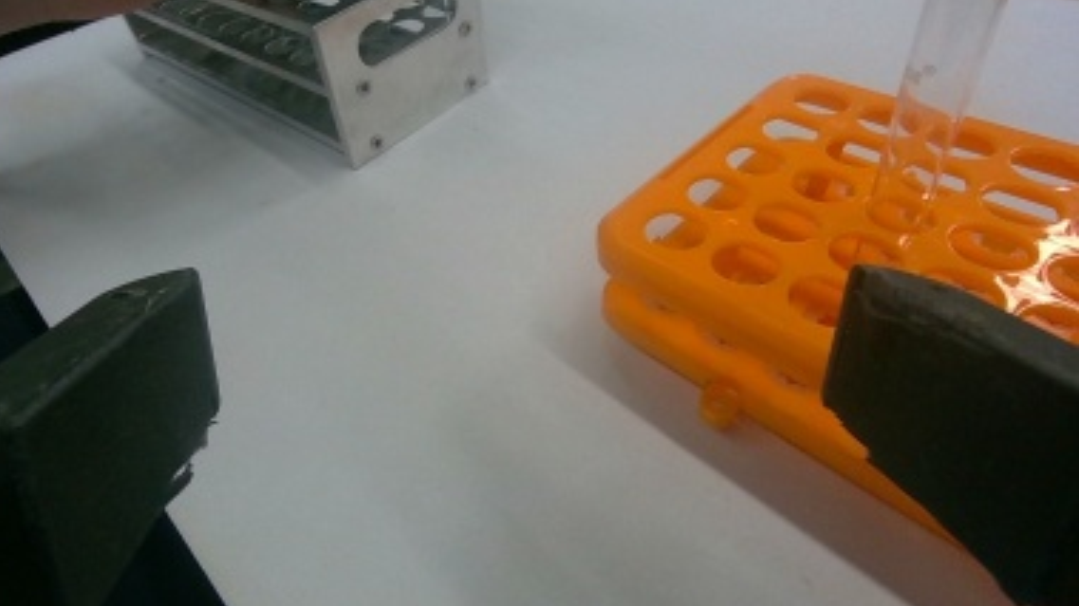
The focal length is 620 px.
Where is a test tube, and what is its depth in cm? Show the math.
Position in the image: (952, 69)
Edge pixels: (904, 78), (969, 99)
Apparent span = sqrt((969 - 904)**2 + (99 - 78)**2) = 68 px
Actual span ~ 1.6 cm
Depth = focal length * actual span / apparent span = 620 * 1.6 / 68 = 14.6 cm
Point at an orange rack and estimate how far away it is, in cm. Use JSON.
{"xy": [733, 243], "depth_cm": 17.6}
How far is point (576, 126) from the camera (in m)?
0.314
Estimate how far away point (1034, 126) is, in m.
0.271
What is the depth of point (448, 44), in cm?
31.9
